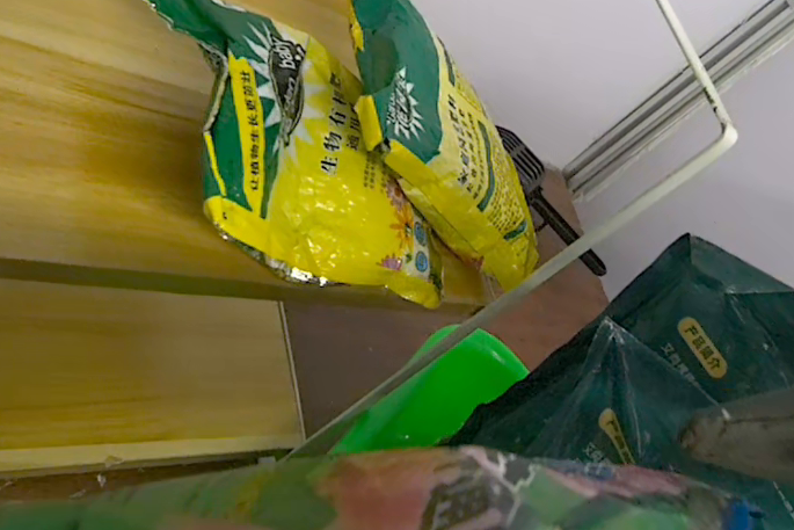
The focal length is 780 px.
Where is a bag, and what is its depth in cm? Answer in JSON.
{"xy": [429, 129], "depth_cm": 32.4}
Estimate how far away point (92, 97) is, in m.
0.29
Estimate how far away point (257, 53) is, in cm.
28.9
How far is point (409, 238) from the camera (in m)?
0.34
